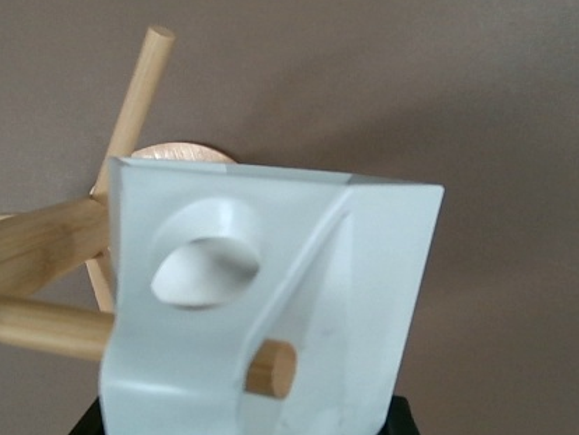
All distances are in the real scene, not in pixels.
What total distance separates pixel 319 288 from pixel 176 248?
1.15 inches

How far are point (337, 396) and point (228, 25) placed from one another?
28.5 cm

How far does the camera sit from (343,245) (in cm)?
11.0

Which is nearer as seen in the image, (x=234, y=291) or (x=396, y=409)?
(x=234, y=291)

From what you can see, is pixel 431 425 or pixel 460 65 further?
pixel 431 425

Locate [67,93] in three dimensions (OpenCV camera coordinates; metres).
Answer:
(-0.146, -0.082, 0.356)

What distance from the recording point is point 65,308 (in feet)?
0.353

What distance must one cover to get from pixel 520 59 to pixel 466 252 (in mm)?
131

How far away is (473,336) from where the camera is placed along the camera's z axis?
1.253 ft

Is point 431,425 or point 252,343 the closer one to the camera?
point 252,343

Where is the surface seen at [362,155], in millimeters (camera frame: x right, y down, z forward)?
(49, -41, 363)

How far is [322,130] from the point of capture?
1.184 ft

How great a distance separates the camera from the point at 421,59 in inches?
13.97

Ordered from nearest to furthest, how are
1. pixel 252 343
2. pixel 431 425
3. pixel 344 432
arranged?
pixel 252 343
pixel 344 432
pixel 431 425

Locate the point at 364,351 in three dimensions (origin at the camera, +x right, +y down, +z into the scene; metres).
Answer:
(0.017, 0.031, 0.125)

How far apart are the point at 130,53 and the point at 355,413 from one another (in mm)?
296

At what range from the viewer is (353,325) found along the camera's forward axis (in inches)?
4.70

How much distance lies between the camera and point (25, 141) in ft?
1.181

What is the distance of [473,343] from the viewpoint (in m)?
0.383

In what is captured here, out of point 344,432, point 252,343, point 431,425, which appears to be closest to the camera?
point 252,343

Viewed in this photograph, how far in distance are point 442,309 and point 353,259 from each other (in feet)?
0.943

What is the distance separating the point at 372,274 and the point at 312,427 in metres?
0.037

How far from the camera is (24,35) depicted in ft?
1.149
